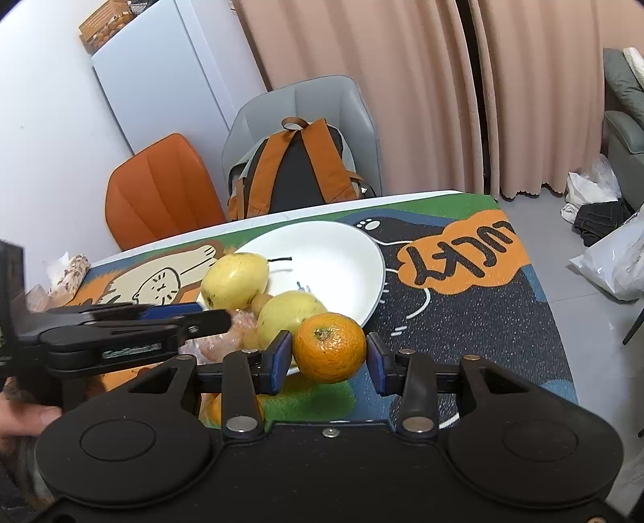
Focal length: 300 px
<question>Is the camera more than 20 cm away from the spot at (183, 260)?</question>
<answer>yes</answer>
<question>The spot at (382, 142): less than 70 cm from camera?</question>
<answer>no</answer>
<question>How far away does the spot at (392, 89) sit from the point where this was shot? Reply in plain English.</question>
<answer>That's 121.6 cm.</answer>
<question>Which is further off, the spot at (374, 38) or the spot at (498, 292)? Reply in plain English.</question>
<answer>Looks like the spot at (374, 38).</answer>
<question>The spot at (178, 280) and the spot at (95, 168): which is further from the camera? Reply in plain English.</question>
<answer>I think the spot at (95, 168).</answer>
